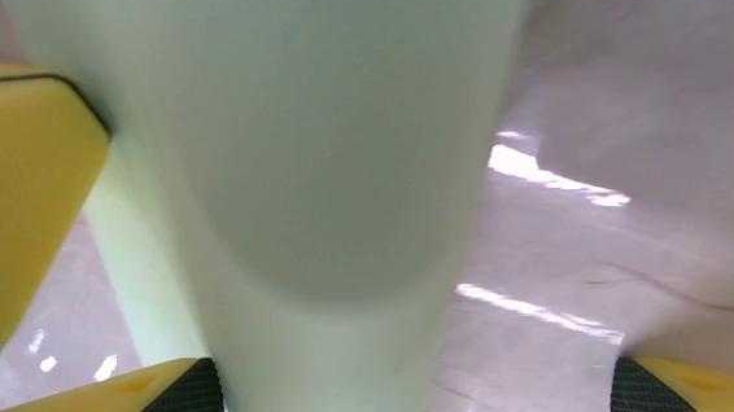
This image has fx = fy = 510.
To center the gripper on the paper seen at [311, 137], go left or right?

left

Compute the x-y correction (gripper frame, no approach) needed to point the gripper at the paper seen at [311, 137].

left 1.7 cm; up 4.5 cm

